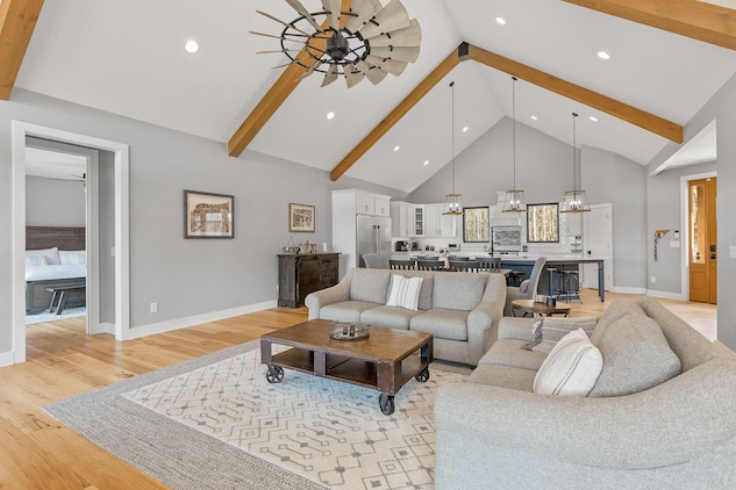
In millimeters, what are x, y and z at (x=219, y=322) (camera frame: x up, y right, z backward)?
(-1121, -2158, -5486)

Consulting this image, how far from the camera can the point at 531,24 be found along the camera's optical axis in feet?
14.6

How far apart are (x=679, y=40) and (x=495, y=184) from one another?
6.78 m

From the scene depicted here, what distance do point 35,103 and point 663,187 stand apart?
32.9 feet

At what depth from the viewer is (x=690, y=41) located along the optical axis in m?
3.28

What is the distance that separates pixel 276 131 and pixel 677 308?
7.37 meters

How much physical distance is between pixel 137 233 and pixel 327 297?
253cm

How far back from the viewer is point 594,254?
8650 millimetres

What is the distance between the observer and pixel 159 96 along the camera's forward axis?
14.8ft

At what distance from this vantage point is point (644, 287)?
801cm

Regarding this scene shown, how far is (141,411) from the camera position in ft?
8.64

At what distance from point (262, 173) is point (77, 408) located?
4424mm

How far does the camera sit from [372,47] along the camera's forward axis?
2793 mm

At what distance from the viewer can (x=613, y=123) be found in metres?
6.44

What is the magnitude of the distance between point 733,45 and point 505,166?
287 inches

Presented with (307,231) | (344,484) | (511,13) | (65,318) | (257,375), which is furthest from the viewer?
(307,231)

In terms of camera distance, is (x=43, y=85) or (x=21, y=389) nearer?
(x=21, y=389)

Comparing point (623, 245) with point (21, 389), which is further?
point (623, 245)

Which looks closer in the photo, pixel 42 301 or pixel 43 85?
pixel 43 85

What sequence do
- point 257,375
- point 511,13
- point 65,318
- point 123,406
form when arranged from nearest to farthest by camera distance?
point 123,406
point 257,375
point 511,13
point 65,318

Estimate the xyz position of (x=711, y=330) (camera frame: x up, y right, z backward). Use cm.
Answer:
(-111, 446, -493)

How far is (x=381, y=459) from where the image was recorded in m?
2.07

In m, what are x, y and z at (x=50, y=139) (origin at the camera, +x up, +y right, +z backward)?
(1.14, -3.44, -4.10)
